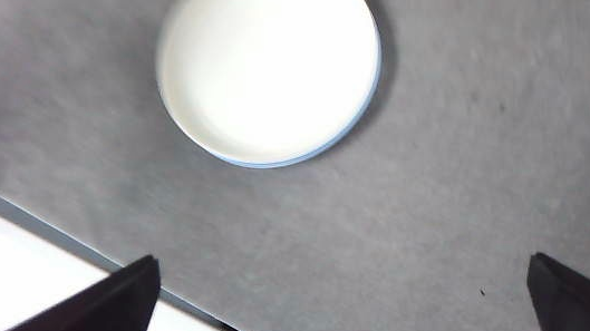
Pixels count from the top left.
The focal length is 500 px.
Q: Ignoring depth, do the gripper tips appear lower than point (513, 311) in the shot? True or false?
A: False.
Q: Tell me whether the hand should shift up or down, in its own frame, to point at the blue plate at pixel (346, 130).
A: Move the gripper down.
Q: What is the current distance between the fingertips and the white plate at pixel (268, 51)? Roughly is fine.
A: 39 cm in a straight line.
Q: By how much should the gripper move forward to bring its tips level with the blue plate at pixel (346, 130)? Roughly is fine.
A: 30 cm.
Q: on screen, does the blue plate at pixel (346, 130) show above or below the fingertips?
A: In the image, the blue plate at pixel (346, 130) is above the fingertips.
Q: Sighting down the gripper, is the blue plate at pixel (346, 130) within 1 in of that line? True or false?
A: false
